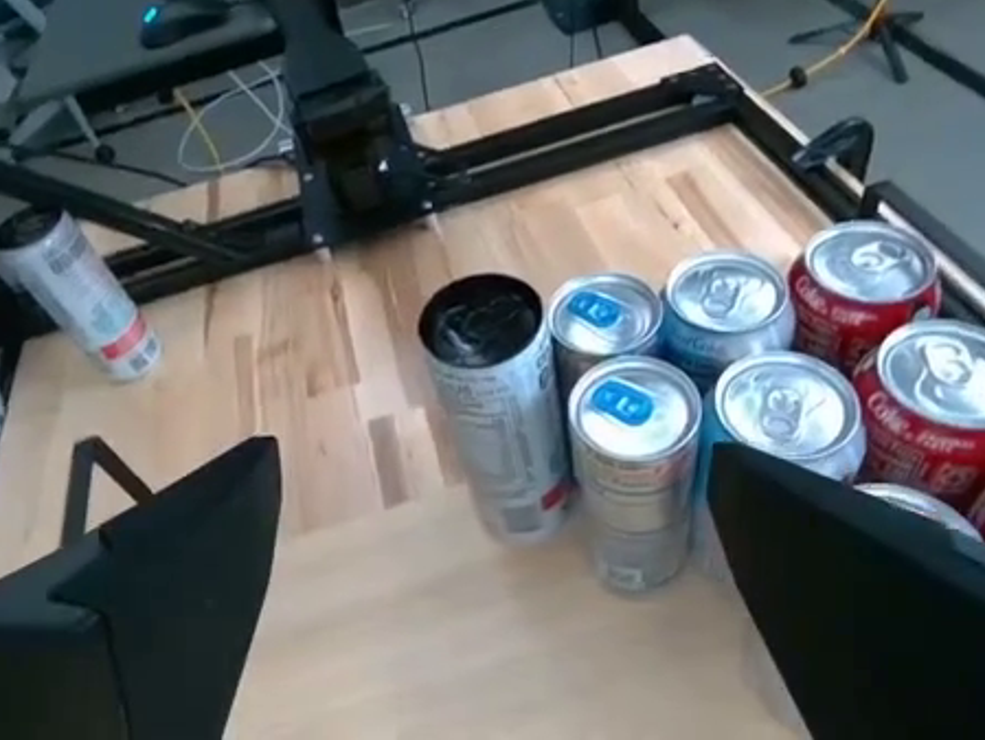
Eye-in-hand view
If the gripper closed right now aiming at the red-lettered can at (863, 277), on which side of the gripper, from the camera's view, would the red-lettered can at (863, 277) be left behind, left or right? right
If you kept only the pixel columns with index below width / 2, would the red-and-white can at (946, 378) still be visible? no
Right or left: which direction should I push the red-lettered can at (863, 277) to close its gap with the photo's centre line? left
